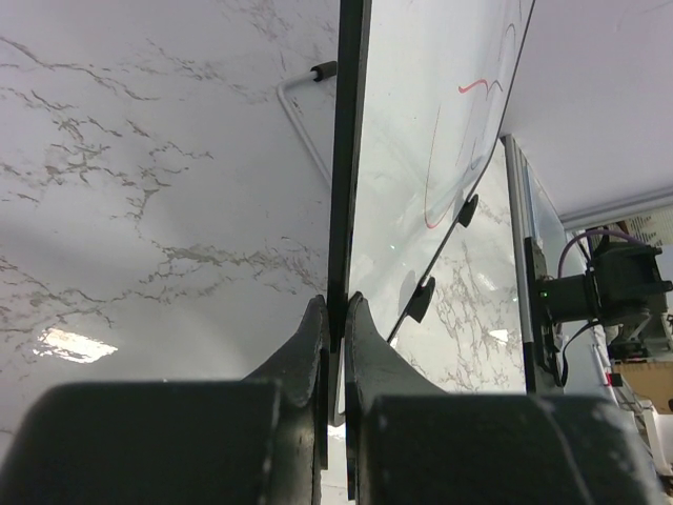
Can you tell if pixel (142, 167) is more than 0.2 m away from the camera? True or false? false
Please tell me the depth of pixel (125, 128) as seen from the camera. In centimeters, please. 16.8 cm
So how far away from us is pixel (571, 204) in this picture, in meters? 0.879 m
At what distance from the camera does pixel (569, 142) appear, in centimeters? 74.0 cm
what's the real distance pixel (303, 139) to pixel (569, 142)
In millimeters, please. 663 mm
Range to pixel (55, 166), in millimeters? 144 mm
